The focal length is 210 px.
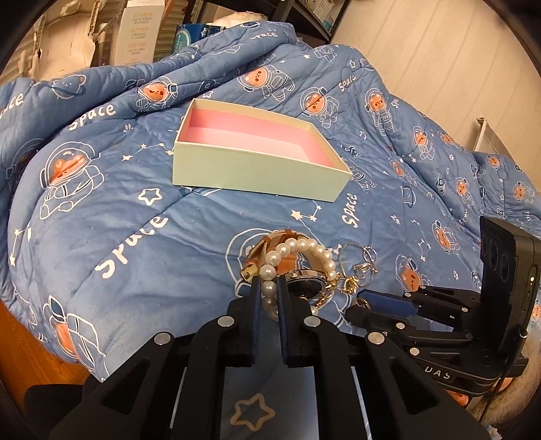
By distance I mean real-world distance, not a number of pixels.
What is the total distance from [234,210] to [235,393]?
0.505 feet

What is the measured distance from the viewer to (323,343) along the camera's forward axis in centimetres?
6.5

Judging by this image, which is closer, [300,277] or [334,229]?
[300,277]

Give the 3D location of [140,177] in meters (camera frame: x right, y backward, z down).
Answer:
(-0.129, -0.174, -0.050)

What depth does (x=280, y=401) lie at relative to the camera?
9.5 cm

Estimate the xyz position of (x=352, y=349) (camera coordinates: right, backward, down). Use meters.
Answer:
(0.032, -0.066, 0.047)

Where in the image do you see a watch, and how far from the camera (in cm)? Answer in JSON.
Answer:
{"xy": [304, 286], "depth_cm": 14.1}

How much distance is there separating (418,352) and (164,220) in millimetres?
209

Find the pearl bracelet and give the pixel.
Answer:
(298, 252)

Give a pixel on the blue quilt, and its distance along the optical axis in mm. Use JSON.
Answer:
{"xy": [135, 203], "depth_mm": 154}

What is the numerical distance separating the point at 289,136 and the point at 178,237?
10.40 inches

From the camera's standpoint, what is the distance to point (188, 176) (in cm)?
18.7

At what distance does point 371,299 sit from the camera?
0.167 metres

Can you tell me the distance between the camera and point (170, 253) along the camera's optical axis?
0.140 metres

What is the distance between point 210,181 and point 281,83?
29.6 centimetres

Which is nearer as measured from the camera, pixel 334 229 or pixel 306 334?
pixel 306 334

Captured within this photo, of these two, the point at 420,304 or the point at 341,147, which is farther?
the point at 341,147

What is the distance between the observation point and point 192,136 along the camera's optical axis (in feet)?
0.850

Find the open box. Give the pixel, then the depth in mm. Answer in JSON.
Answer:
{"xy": [257, 169], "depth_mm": 199}

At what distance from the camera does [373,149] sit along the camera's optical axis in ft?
1.521

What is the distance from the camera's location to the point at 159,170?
0.192 metres
